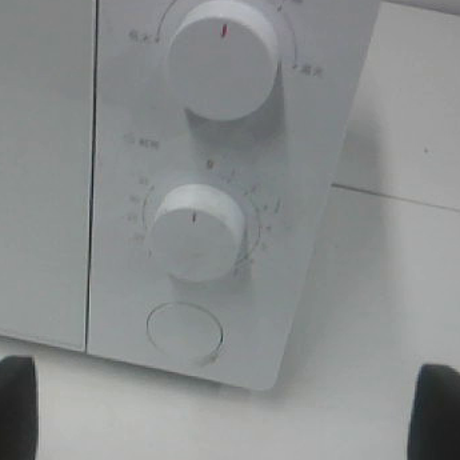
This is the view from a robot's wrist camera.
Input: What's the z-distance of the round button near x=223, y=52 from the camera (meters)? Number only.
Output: 0.216
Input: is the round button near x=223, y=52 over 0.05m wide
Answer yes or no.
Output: no
